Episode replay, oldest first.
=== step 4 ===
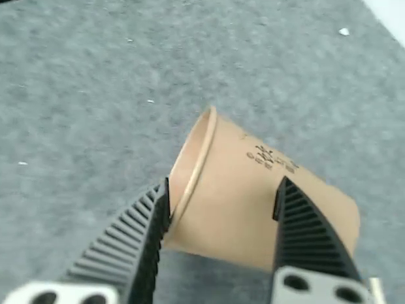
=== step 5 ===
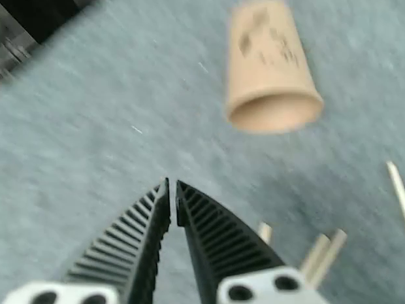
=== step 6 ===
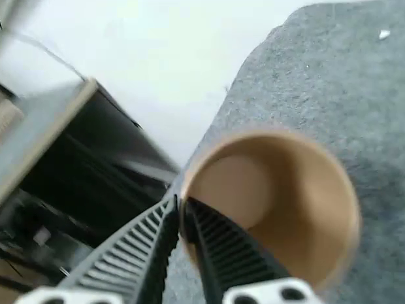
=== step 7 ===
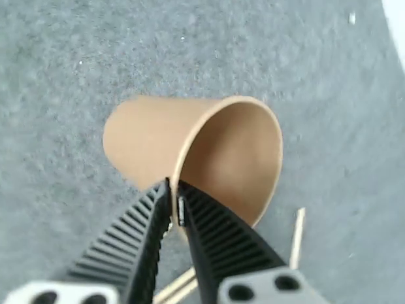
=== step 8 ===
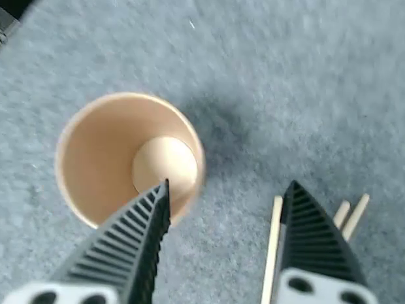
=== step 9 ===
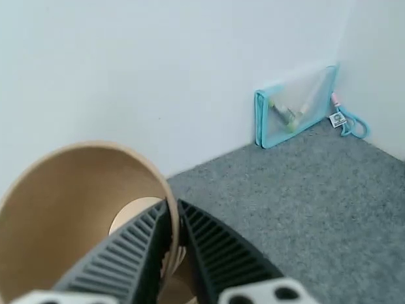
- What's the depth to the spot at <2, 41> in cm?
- In camera coordinates, the spot at <2, 41> has a depth of 30.3 cm.
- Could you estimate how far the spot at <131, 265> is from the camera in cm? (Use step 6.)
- Seen from the camera, the spot at <131, 265> lies at a depth of 8.6 cm.
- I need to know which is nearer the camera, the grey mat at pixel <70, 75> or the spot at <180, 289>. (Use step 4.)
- Of the grey mat at pixel <70, 75> and the spot at <180, 289>, the one in front from the camera's view is the spot at <180, 289>.
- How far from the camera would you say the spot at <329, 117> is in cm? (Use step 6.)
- The depth of the spot at <329, 117> is 24.4 cm.
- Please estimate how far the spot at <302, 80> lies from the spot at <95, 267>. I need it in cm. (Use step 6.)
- The distance separating the spot at <302, 80> and the spot at <95, 267> is roughly 26.1 cm.
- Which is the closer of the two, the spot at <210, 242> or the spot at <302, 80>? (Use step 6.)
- Of the spot at <210, 242> and the spot at <302, 80>, the lower depth value goes to the spot at <210, 242>.
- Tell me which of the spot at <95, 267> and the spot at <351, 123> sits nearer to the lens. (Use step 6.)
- Comparing how far the spot at <95, 267> and the spot at <351, 123> are from the camera, the nearer is the spot at <95, 267>.
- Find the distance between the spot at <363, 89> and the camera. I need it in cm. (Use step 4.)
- Along the camera's viewing axis, the spot at <363, 89> is 25.7 cm out.
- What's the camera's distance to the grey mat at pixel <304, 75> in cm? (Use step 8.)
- Measured from the camera, the grey mat at pixel <304, 75> is 23.5 cm away.
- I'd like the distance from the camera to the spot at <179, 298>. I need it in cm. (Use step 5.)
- Seen from the camera, the spot at <179, 298> lies at a depth of 24.7 cm.
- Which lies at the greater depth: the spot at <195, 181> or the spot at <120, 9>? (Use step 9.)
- Between the spot at <120, 9> and the spot at <195, 181>, the one that lies farther from the camera is the spot at <195, 181>.
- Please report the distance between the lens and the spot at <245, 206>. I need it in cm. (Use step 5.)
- Measured from the camera, the spot at <245, 206> is 26.0 cm away.
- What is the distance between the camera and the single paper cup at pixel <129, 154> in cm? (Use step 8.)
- Relative to the camera, the single paper cup at pixel <129, 154> sits at a depth of 22.7 cm.
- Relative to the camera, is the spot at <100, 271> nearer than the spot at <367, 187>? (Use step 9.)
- Yes
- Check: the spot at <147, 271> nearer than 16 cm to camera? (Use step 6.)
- Yes
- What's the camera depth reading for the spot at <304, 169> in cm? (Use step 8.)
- From where the picture was taken, the spot at <304, 169> is about 22.7 cm away.
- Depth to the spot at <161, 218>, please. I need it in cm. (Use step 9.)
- Relative to the camera, the spot at <161, 218> sits at a depth of 10.9 cm.
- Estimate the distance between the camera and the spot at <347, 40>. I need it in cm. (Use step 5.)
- The estimated depth of the spot at <347, 40> from the camera is 29.3 cm.
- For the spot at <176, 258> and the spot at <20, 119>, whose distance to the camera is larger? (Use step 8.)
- In terms of distance to the camera, between the spot at <176, 258> and the spot at <20, 119> the larger belongs to the spot at <20, 119>.
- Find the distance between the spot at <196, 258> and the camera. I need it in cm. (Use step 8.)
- The depth of the spot at <196, 258> is 23.0 cm.
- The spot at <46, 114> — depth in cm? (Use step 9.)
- The distance between the camera and the spot at <46, 114> comes out to 37.3 cm.
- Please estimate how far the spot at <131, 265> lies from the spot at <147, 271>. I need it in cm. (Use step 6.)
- The Euclidean distance from the spot at <131, 265> to the spot at <147, 271> measures 0.5 cm.
